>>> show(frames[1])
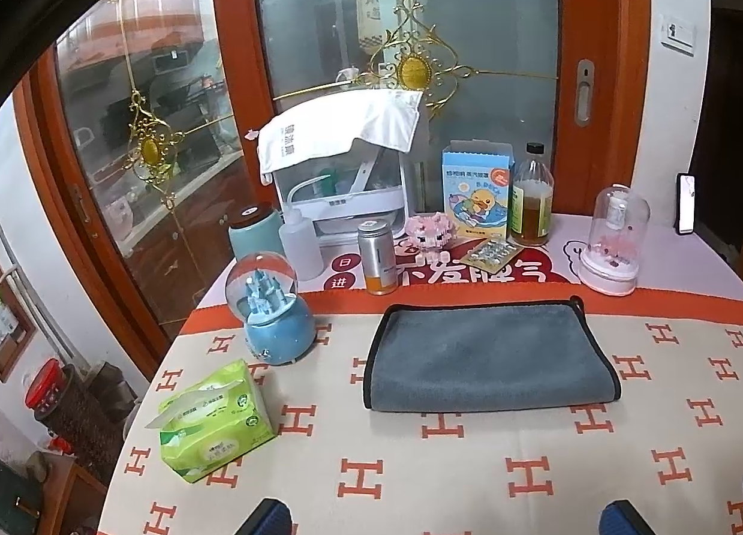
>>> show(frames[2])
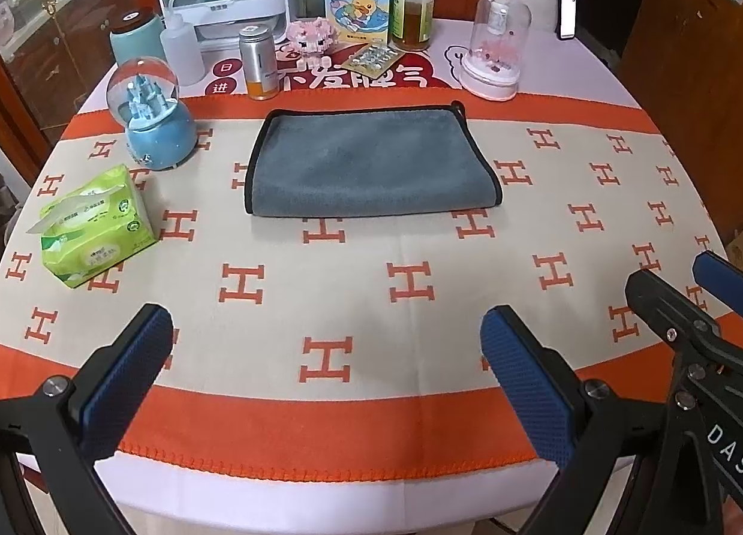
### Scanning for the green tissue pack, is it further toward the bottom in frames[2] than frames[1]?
no

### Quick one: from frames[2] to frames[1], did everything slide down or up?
down

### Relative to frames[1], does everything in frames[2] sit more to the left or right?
left

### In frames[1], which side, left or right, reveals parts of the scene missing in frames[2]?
left

